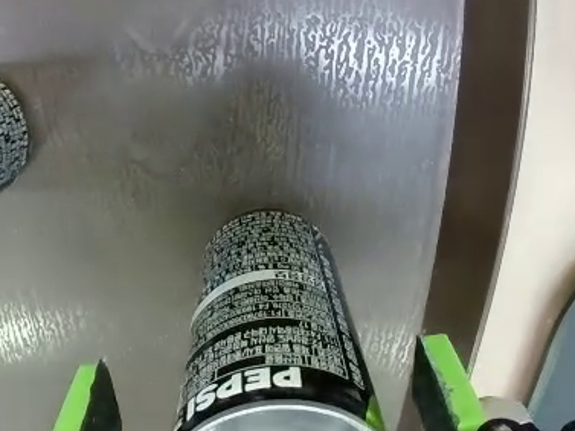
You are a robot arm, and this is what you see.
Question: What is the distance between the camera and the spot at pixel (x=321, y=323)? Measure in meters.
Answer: approximately 0.141 meters

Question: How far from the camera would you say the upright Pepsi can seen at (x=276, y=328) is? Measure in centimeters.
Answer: approximately 13.5 centimeters

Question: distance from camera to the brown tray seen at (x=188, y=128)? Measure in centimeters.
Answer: approximately 20.4 centimeters

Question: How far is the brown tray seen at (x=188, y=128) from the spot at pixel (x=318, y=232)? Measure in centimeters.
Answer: approximately 6.6 centimeters

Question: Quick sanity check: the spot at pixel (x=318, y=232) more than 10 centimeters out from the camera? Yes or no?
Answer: yes

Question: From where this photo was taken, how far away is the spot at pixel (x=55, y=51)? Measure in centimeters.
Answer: approximately 18.9 centimeters

